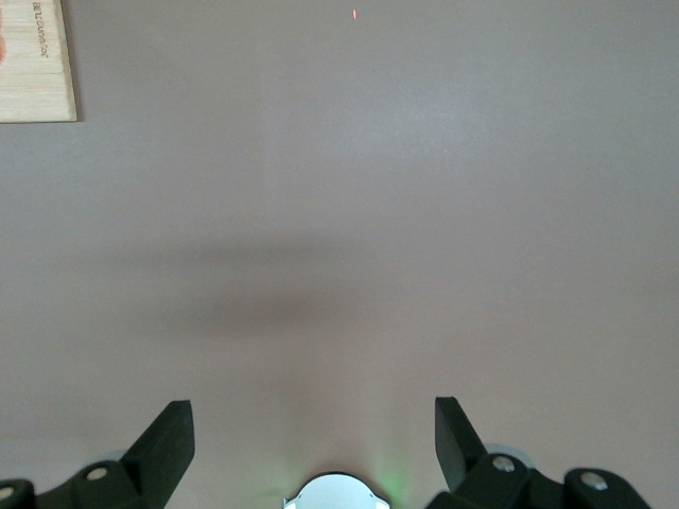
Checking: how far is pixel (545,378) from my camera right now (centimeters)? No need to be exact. It's 68 cm away.
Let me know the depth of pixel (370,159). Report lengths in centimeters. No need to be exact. It's about 61 cm away.
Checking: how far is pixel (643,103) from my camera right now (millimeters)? Roughly 589 mm from the viewpoint.
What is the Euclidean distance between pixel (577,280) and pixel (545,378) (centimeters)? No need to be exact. It's about 17 cm.
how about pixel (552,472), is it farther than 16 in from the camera Yes
